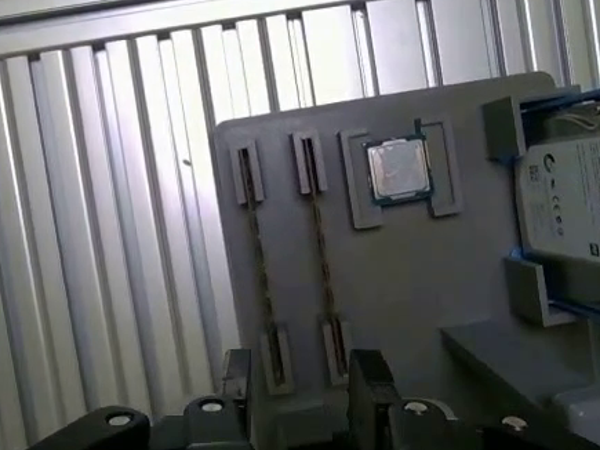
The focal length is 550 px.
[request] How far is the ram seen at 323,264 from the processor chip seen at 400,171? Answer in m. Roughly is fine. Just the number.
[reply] 0.07
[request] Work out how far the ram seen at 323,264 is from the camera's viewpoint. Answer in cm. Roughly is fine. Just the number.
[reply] 33
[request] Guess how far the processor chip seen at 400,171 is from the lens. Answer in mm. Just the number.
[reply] 318
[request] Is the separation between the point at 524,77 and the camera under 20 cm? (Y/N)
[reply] N
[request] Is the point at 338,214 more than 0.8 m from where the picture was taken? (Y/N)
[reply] N
